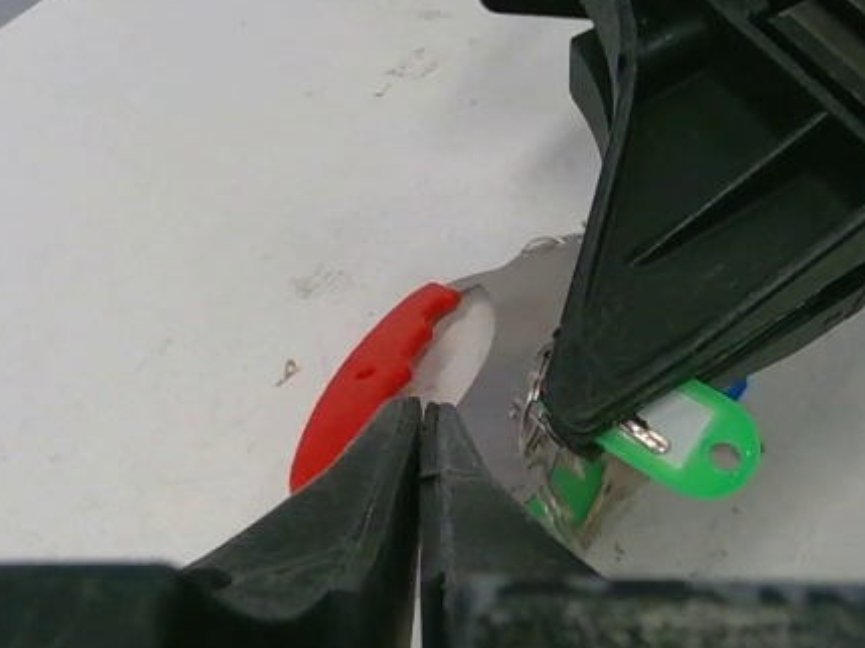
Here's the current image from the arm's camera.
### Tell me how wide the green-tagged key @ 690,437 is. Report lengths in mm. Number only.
23

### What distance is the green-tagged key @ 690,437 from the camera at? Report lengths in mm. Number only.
167

